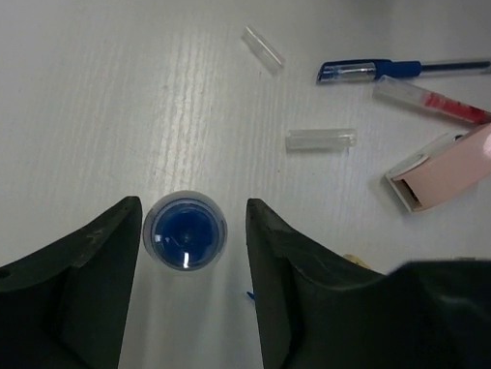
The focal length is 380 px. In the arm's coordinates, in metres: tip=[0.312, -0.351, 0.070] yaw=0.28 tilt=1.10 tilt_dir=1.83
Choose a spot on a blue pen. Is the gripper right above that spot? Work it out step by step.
Blue pen: pixel (344, 70)
Going straight down, the gripper lands at: (191, 206)
Error right in the picture: about 0.094 m
Error up in the picture: about 0.091 m
Picture right, in the arm's axes = (cos(yaw), sin(yaw)) = (cos(0.28), sin(0.28)) = (0.961, 0.276)
Picture up, in the arm's axes = (-sin(yaw), cos(yaw)) = (-0.276, 0.961)
Move = error right * picture right + error up * picture up = 0.094 * (0.961, 0.276) + 0.091 * (-0.276, 0.961) = (0.065, 0.113) m
Target = tip + move = (0.312, -0.351) + (0.065, 0.113) = (0.377, -0.238) m
Length of the move = sqrt(0.065^2 + 0.113^2) = 0.130 m
Lined up (within 0.02 m)? 0.130 >= 0.02, so no
